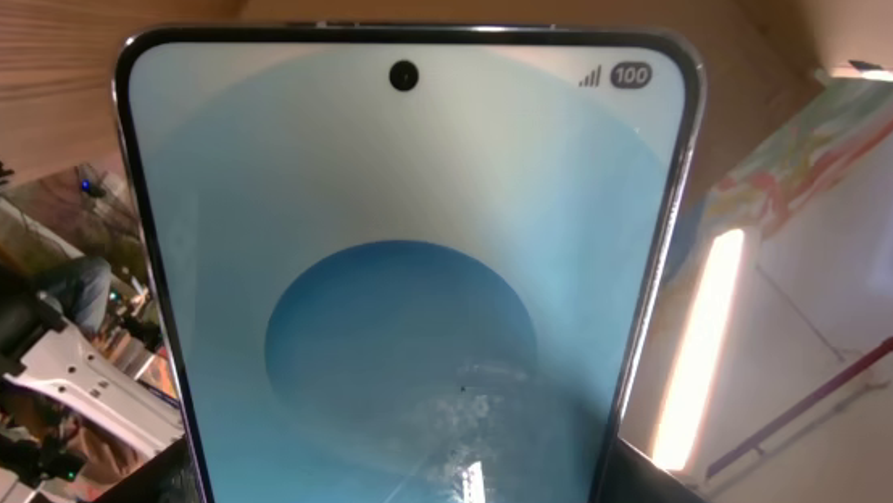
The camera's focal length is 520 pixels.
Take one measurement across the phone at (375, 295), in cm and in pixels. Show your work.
Real span ≈ 7.0 cm
Opposite edges: (157, 295), (653, 295)
Span in pixels = 653 - 157 = 496 px
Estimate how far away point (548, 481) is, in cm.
8.5
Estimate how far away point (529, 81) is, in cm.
6.2
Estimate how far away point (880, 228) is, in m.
2.158
